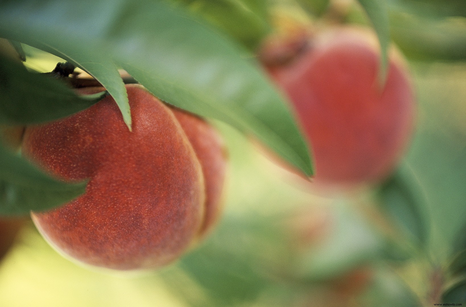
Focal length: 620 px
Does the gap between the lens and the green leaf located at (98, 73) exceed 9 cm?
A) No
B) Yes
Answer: B
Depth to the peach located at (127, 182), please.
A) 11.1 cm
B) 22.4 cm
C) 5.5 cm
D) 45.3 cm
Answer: B
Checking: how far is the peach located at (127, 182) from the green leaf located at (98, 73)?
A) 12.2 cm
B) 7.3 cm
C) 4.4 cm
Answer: C
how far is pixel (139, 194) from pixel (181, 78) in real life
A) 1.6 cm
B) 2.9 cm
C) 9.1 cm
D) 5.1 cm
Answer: D
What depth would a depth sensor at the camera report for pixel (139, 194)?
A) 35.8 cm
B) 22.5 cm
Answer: B
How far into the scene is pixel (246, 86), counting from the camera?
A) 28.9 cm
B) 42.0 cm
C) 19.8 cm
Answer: C
